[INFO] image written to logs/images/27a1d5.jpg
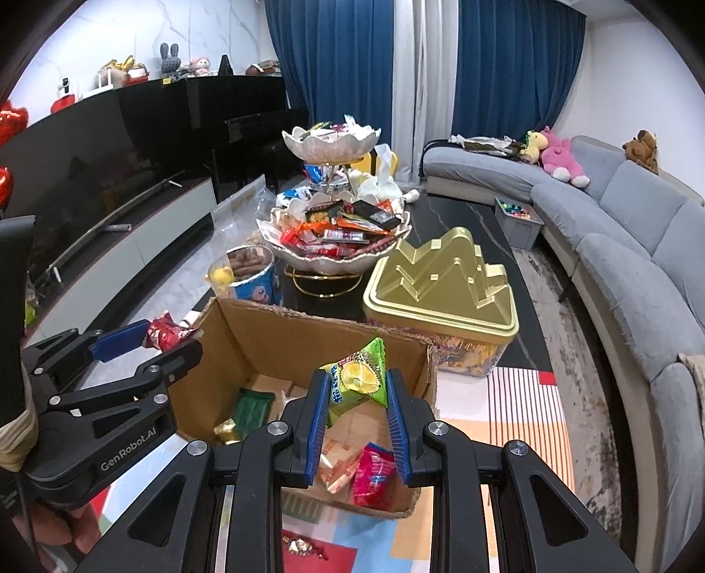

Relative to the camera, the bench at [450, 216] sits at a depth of 78 cm.
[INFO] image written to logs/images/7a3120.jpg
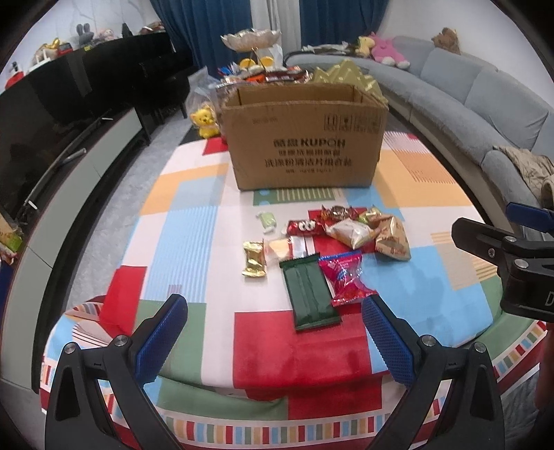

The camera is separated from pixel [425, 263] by 25 cm.
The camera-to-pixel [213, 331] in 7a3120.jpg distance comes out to 22 cm.
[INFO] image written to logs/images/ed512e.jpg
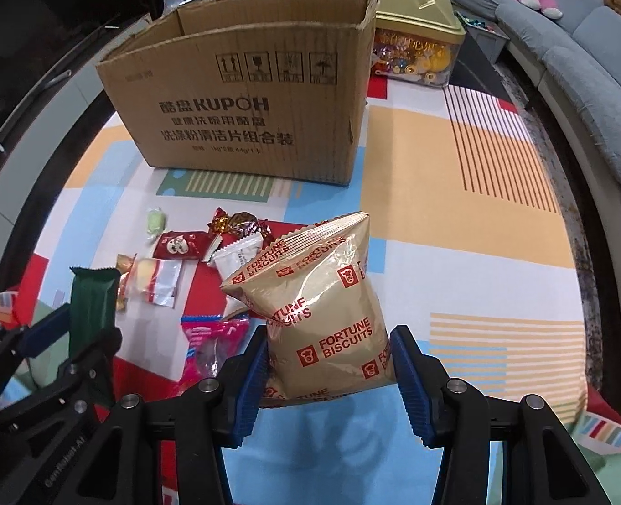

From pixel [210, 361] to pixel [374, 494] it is 15 cm.
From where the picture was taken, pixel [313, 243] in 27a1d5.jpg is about 45 cm away.
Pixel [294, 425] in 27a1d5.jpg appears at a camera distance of 8 cm.
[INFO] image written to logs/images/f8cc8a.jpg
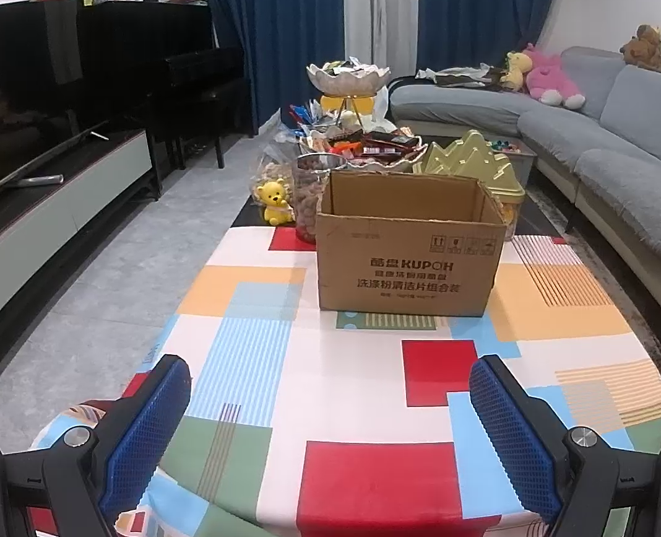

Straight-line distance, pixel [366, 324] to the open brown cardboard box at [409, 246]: 13 cm.
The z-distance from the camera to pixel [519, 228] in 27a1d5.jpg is 134 cm.
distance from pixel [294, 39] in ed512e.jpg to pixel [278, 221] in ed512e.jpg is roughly 15 cm
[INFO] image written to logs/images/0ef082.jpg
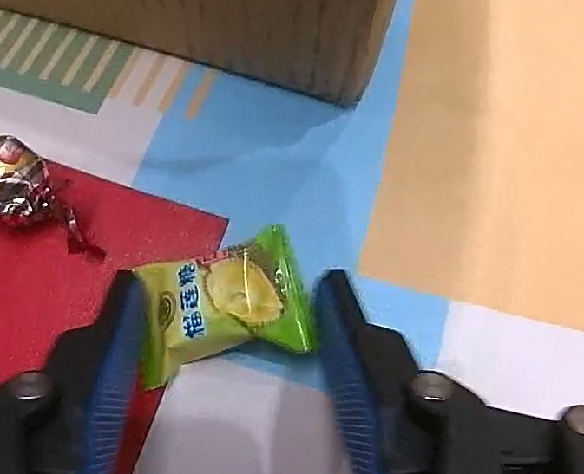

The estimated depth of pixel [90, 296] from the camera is 13 cm.
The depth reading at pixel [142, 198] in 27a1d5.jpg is 114 cm.
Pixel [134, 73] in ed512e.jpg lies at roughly 15 cm from the camera.
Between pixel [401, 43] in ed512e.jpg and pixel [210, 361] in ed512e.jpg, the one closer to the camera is pixel [210, 361] in ed512e.jpg.
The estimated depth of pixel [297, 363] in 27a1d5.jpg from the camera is 31 cm.
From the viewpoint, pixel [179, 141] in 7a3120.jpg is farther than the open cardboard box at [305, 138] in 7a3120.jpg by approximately 115 cm.
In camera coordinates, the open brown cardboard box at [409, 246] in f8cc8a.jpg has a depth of 44 cm.
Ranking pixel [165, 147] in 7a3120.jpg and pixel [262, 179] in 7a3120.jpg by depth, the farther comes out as pixel [165, 147] in 7a3120.jpg.
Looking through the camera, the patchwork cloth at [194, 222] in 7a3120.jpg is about 33 cm away.
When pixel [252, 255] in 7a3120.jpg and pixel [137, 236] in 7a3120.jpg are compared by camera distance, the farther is pixel [137, 236] in 7a3120.jpg.
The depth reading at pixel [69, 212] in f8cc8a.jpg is 117 cm.
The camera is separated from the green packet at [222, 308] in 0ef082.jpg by 12 cm.
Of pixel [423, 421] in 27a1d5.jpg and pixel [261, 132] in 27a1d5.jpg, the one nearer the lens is pixel [423, 421] in 27a1d5.jpg.
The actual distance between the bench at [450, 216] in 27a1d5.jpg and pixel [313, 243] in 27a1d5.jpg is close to 52 cm.
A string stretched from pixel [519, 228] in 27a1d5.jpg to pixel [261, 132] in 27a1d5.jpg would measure 178 cm.
